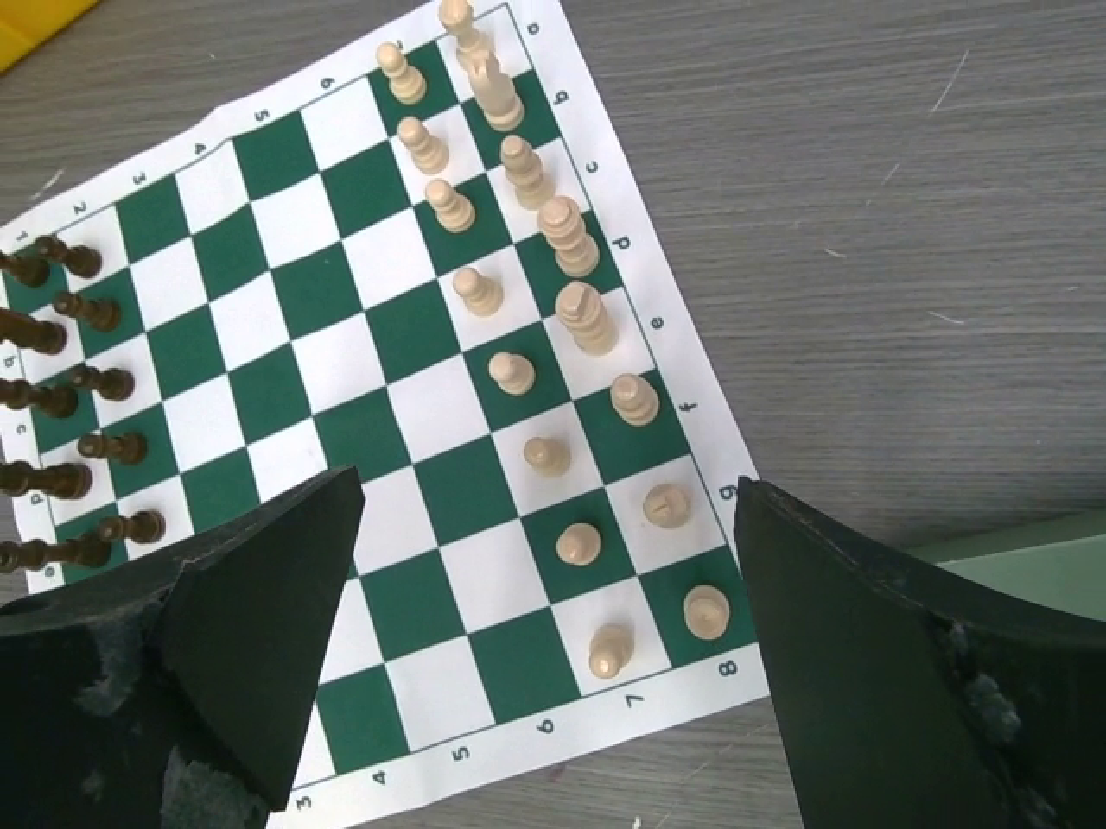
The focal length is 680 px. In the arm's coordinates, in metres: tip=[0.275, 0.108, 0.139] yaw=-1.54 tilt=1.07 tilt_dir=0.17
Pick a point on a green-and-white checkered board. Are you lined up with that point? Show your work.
Green-and-white checkered board: at (298, 337)
Spot straight below the gripper: (625, 511)
Error right in the image ≈ -0.148 m
Error up in the image ≈ 0.079 m
Image right, in the arm's axes = (cos(yaw), sin(yaw)) = (cos(-1.54), sin(-1.54)) = (0.031, -1.000)
Image up, in the arm's axes = (-sin(yaw), cos(yaw)) = (1.000, 0.031)
Move = error right × image right + error up × image up = -0.148 × (0.031, -1.000) + 0.079 × (1.000, 0.031) = (0.074, 0.150) m
Target = tip + move = (0.275, 0.108) + (0.074, 0.150) = (0.349, 0.258) m
Length of the move = √(0.074² + 0.150²) = 0.167 m
Lined up (within 0.02 m)? 0.167 ≥ 0.02, so no
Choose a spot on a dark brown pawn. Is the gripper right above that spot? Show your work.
Dark brown pawn: at (101, 315)
Spot straight below the gripper: (625, 511)
Error right in the image ≈ -0.252 m
Error up in the image ≈ 0.094 m
Image right, in the arm's axes = (cos(yaw), sin(yaw)) = (cos(-1.54), sin(-1.54)) = (0.031, -1.000)
Image up, in the arm's axes = (-sin(yaw), cos(yaw)) = (1.000, 0.031)
Move = error right × image right + error up × image up = -0.252 × (0.031, -1.000) + 0.094 × (1.000, 0.031) = (0.086, 0.255) m
Target = tip + move = (0.275, 0.108) + (0.086, 0.255) = (0.361, 0.363) m
Length of the move = √(0.086² + 0.255²) = 0.269 m
Lined up (within 0.02 m)? 0.269 ≥ 0.02, so no
